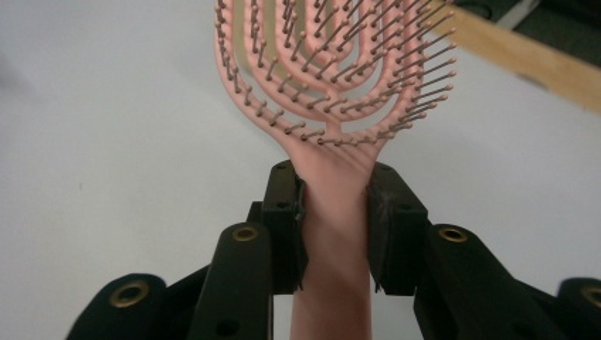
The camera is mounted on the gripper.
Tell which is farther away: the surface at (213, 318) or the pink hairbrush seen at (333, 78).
pink hairbrush seen at (333, 78)
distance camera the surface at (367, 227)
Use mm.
92
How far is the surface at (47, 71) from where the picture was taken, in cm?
31.5
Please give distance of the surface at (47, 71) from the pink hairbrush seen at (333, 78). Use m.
0.366
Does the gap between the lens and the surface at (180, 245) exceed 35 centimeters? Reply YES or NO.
NO
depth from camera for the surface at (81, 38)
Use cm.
34.2
